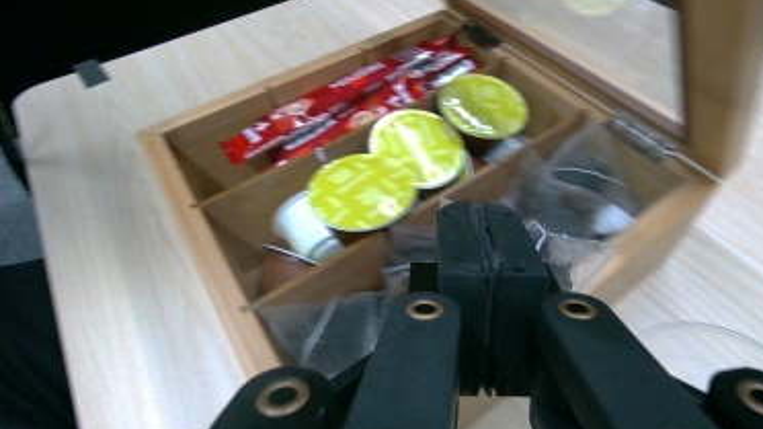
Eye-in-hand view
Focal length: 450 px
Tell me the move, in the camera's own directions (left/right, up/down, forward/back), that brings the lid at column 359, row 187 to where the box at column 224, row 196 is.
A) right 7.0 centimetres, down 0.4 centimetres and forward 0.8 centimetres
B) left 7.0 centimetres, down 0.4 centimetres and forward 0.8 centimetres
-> B) left 7.0 centimetres, down 0.4 centimetres and forward 0.8 centimetres
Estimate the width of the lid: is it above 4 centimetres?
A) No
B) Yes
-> B) Yes
